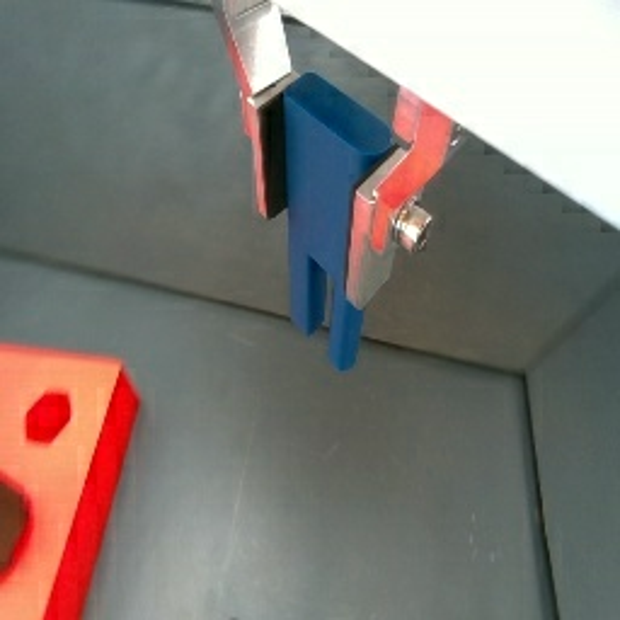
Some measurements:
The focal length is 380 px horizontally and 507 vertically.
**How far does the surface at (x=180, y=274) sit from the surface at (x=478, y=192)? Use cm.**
29.9 centimetres

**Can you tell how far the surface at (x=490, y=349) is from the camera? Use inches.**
14.4 inches

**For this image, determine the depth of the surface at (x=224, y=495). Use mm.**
315 millimetres

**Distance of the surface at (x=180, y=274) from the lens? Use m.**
0.398 metres

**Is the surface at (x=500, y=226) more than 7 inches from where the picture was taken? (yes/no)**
yes

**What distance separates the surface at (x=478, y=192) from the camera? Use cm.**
34.4 centimetres

